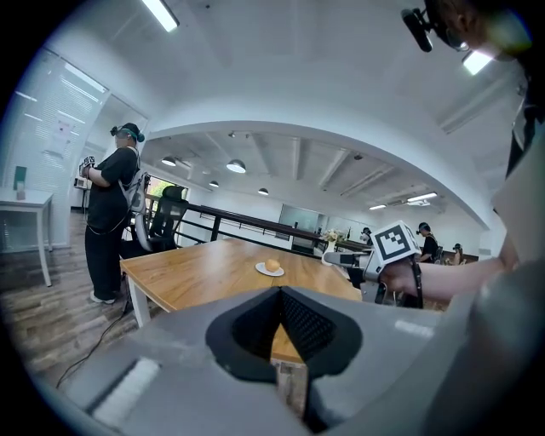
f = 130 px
From this vantage point, how far off is the food (m)? Number only.
0.624
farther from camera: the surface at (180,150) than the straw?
No straw visible.
